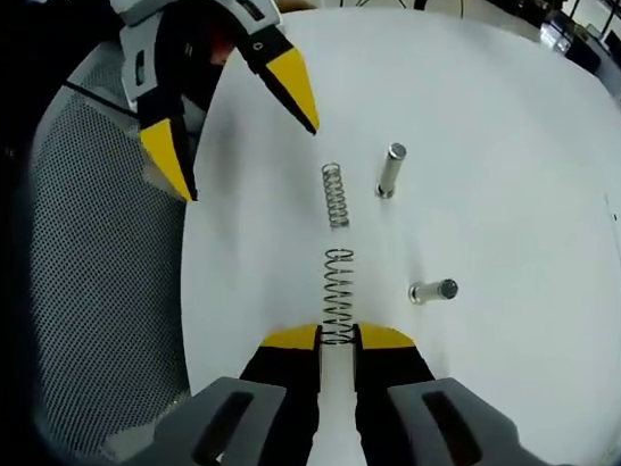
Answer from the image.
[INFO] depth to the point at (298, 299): 178 mm.
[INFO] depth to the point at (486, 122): 204 mm.
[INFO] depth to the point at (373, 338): 94 mm.
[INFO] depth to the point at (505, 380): 128 mm.
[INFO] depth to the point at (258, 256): 192 mm.
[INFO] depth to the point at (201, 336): 178 mm.
